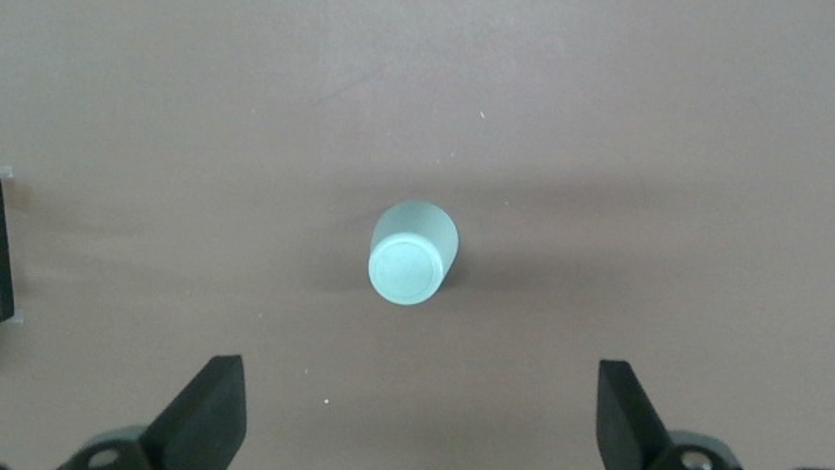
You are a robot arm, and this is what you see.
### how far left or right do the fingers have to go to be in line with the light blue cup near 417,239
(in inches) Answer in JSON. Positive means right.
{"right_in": -0.9}

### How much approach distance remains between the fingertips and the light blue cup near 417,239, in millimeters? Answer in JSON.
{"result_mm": 277}

